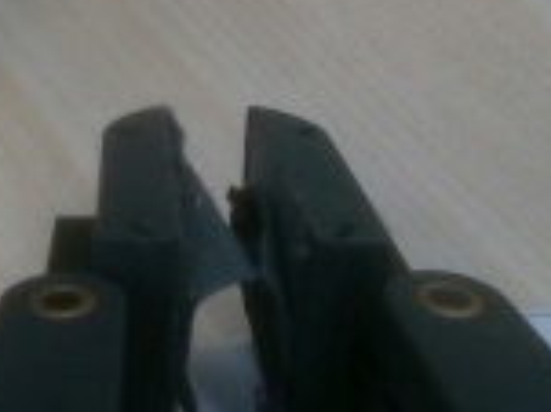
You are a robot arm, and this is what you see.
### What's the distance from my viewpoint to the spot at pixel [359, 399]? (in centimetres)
about 8.0 cm

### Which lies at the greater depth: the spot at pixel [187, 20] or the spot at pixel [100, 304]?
the spot at pixel [187, 20]

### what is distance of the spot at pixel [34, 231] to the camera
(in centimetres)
about 12.8 cm

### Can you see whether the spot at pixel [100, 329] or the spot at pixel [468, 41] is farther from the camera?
the spot at pixel [468, 41]

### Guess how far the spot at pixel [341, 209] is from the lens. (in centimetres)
about 8.1 cm

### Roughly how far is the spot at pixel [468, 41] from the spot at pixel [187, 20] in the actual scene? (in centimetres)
about 5.0 cm

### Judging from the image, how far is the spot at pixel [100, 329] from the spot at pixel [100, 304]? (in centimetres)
about 0.4 cm

